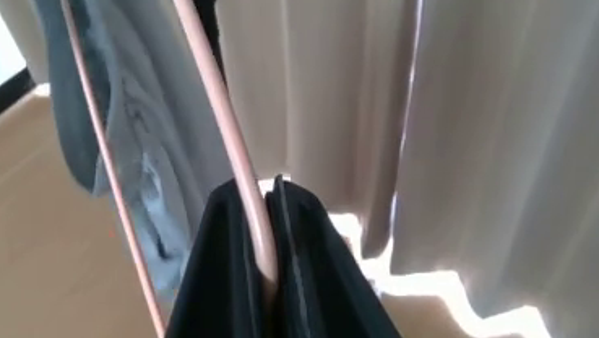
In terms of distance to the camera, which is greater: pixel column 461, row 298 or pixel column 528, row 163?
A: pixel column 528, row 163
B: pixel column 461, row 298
B: pixel column 461, row 298
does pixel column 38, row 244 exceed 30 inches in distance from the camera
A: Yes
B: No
A: Yes
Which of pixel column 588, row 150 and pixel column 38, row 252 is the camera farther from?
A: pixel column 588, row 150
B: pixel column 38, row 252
B: pixel column 38, row 252
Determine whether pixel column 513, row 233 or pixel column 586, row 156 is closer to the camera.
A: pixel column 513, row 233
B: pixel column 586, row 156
B: pixel column 586, row 156
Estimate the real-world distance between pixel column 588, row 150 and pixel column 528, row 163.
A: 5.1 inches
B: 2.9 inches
B: 2.9 inches
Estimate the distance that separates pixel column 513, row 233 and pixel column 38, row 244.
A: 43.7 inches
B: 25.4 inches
A: 43.7 inches
